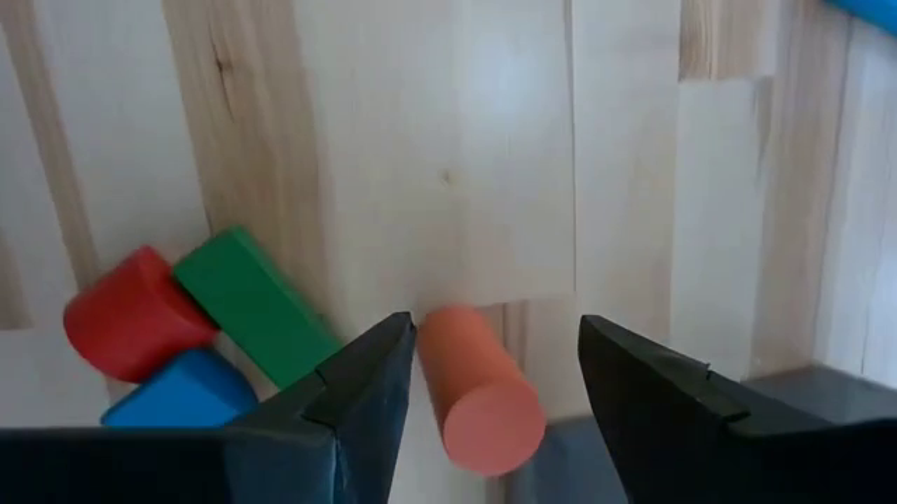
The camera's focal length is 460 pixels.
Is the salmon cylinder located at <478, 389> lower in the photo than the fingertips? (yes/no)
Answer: Yes.
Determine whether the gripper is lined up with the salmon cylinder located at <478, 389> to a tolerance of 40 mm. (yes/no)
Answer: Yes.
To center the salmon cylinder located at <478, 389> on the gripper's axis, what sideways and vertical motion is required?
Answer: 4 mm to the left and 21 mm down.
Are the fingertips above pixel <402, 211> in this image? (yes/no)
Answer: No.
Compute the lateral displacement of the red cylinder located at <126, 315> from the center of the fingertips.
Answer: 110 mm to the left.
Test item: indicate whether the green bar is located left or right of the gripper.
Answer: Left.
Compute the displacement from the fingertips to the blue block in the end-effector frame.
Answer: 95 mm to the left, 35 mm down and 20 mm forward.
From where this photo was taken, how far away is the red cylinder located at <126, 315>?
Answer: 136 mm.
